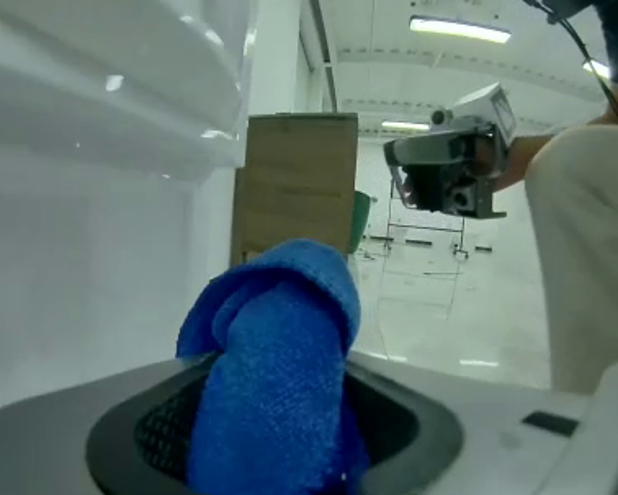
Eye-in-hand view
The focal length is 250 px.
Prompt: What's the depth of the cloth at [272, 387] in this frame (inches)? Round it. Answer in JSON.
Response: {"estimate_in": 3}

Prompt: What depth does the camera see the point at [442, 195] at (inches)? Round it. Answer in JSON.
Response: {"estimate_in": 11}

Prompt: Find the real distance, not the image one, between the point at [316, 370] and the point at [442, 195]. Report lengths in inches. Round it. Answer in JSON.
Response: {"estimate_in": 11}

Prompt: What's the additional depth of the point at [440, 191] compared with the point at [316, 370] (inches)? Round it. Answer in JSON.
Response: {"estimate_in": 8}

Prompt: From where the camera stands, is the point at [452, 170] or the point at [373, 410] closer? Answer in JSON.
Response: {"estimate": "point at [373, 410]"}

Prompt: What distance is the point at [365, 387] from the camera at (inches)? Round it. Answer in JSON.
Response: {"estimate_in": 3}

